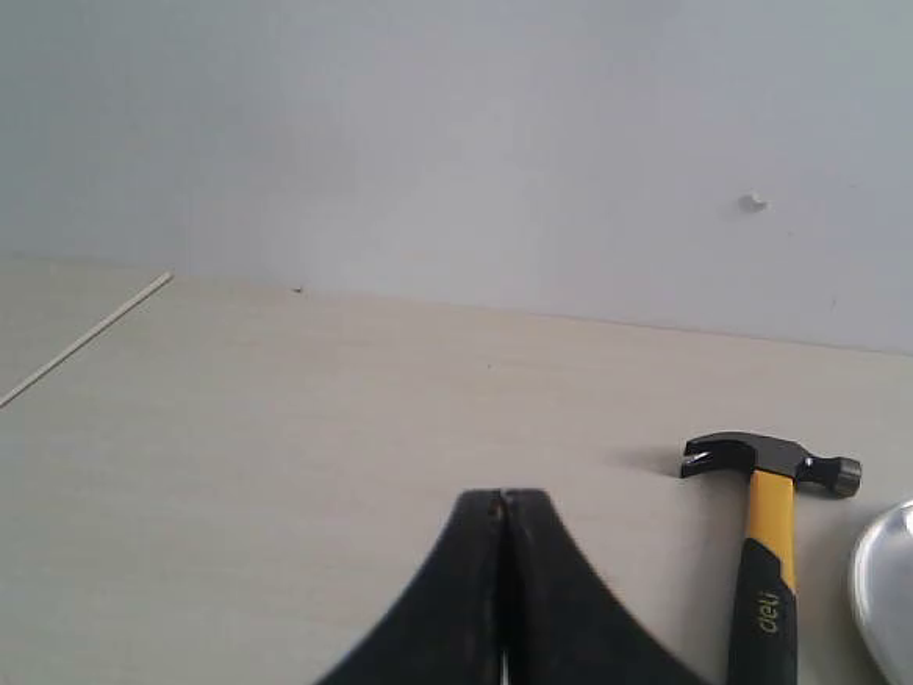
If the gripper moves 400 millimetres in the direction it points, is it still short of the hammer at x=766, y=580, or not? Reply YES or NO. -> NO.
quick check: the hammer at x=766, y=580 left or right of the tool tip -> Confirmed: right.
